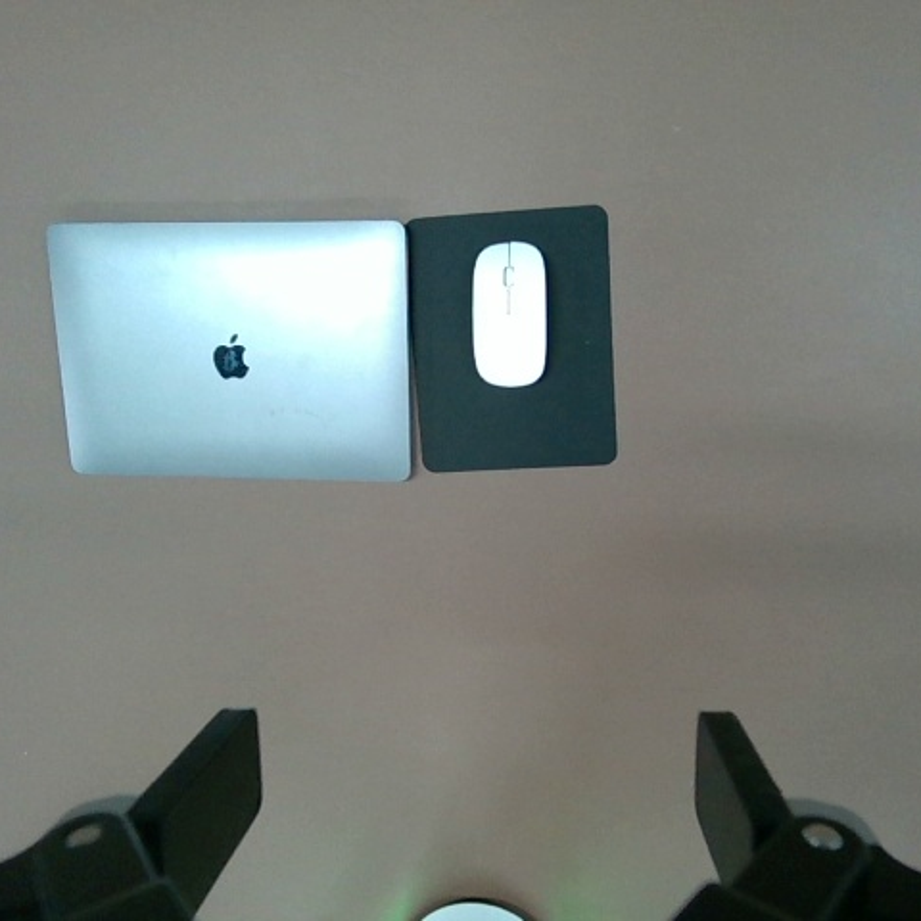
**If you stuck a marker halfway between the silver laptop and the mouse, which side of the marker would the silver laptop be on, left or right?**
Left.

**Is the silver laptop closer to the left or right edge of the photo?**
Left.

